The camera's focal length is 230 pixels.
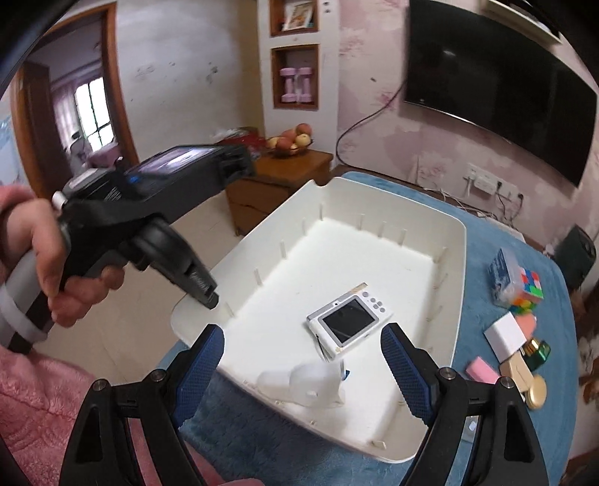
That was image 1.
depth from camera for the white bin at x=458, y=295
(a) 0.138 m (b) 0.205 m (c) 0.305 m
b

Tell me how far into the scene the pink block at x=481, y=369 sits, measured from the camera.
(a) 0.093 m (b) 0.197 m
b

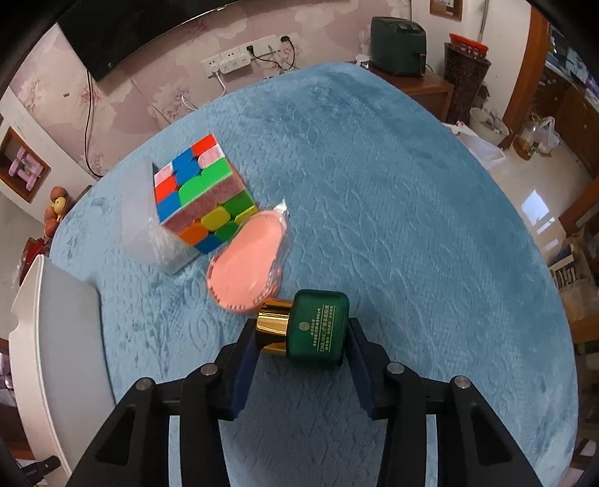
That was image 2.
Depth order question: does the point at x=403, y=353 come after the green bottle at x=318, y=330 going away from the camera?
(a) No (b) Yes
b

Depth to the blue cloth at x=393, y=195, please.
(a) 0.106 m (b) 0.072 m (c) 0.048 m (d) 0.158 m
d

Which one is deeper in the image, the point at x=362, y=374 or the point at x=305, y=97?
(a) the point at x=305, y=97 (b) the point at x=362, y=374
a

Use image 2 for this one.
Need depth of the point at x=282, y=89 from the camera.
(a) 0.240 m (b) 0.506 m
a

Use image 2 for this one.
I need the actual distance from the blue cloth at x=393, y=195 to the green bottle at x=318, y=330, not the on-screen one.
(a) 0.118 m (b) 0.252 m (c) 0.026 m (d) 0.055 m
a

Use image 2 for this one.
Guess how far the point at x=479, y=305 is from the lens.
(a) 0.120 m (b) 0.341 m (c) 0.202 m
a

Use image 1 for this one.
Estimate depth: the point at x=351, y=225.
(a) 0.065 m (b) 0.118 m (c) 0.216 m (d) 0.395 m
d

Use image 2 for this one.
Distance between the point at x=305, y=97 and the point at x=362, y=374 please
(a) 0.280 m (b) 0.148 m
a

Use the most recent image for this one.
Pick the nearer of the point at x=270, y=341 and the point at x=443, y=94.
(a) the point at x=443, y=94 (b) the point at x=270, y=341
b

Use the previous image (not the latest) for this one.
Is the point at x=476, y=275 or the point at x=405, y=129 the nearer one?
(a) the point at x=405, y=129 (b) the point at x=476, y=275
b

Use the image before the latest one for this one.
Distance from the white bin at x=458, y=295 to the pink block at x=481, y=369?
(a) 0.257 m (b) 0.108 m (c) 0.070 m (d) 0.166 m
b

